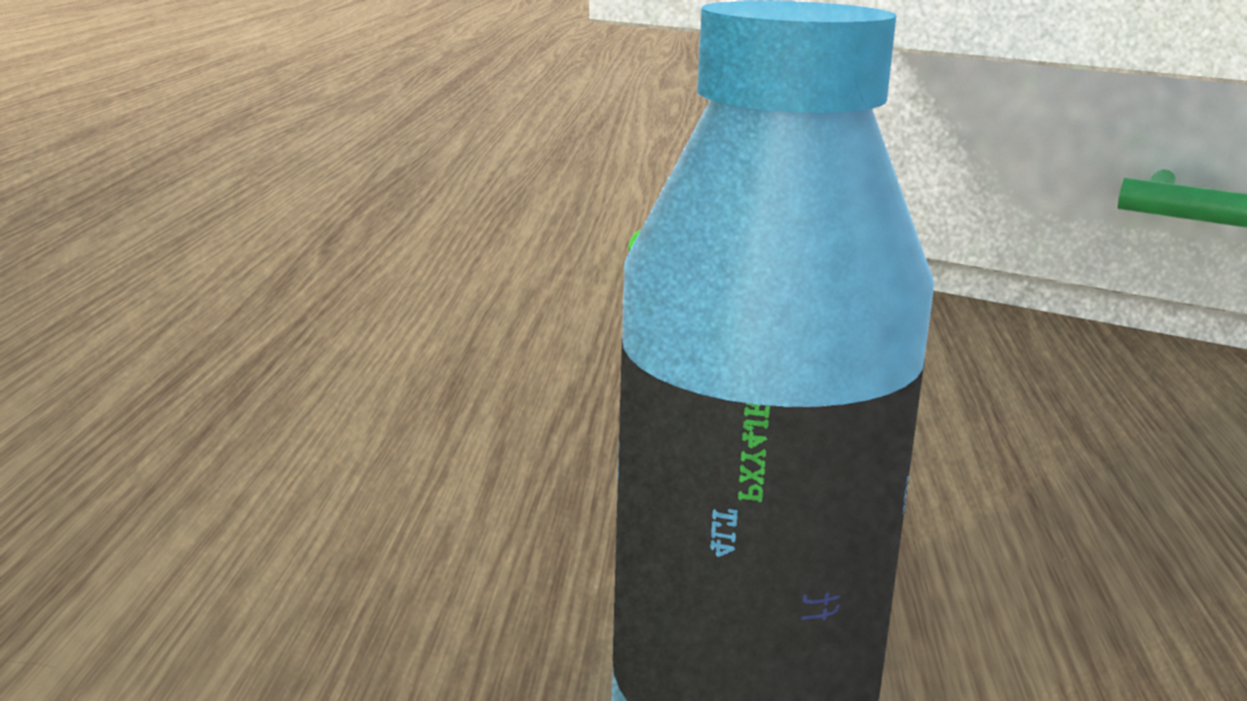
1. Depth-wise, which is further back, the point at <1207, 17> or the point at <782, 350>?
point at <1207, 17>
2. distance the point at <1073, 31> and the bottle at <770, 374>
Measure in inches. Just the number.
4.5
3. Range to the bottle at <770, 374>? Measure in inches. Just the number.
7.0
